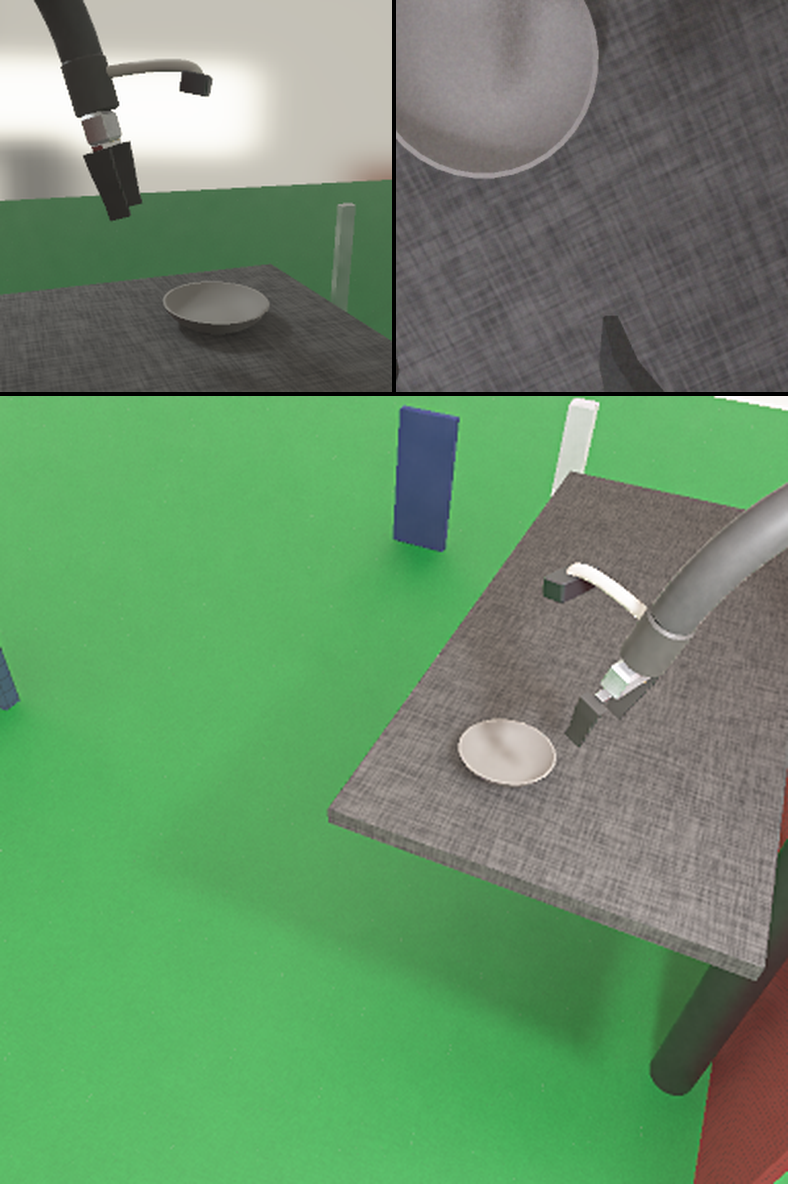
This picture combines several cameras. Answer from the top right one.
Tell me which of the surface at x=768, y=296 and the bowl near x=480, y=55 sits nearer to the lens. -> the bowl near x=480, y=55
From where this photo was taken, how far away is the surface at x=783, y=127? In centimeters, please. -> 30.0 centimeters
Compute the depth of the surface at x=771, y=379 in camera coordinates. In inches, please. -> 13.2 inches
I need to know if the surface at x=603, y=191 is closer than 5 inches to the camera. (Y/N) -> N
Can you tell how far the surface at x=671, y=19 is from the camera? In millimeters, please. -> 273 millimeters
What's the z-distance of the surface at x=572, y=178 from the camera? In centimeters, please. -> 27.9 centimeters
